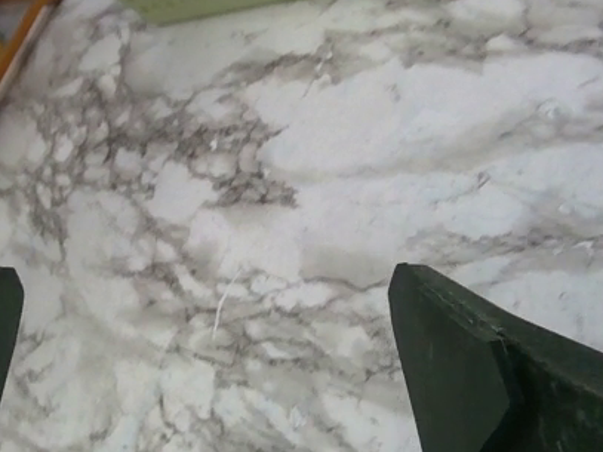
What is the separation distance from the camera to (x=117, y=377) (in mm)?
389

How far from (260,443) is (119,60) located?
0.358 metres

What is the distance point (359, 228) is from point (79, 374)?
210mm

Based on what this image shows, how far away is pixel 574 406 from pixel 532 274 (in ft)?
0.722

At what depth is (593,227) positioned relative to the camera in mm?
281

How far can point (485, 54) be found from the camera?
343mm

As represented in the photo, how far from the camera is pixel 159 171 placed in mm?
448

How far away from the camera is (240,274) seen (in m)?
0.370

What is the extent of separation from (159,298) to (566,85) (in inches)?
10.06

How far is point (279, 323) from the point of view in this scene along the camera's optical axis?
34.4 centimetres

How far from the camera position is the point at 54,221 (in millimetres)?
491

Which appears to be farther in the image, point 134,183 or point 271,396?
point 134,183

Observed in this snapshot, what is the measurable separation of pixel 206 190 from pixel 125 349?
113 mm

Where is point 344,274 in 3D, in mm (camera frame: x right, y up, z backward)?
(21, -25, -334)

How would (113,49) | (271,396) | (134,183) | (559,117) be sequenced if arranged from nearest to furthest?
1. (559,117)
2. (271,396)
3. (134,183)
4. (113,49)

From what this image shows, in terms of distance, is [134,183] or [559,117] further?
[134,183]

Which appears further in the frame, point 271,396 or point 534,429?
point 271,396

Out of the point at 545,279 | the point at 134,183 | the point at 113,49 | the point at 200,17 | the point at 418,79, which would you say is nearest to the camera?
the point at 545,279

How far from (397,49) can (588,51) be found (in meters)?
0.103

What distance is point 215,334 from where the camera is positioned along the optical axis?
1.190 ft

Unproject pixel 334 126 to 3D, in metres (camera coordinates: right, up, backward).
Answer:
(0.018, 0.058, -0.378)

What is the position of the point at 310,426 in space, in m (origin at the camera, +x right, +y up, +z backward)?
(0.003, -0.095, -0.312)

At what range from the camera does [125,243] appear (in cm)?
43.6
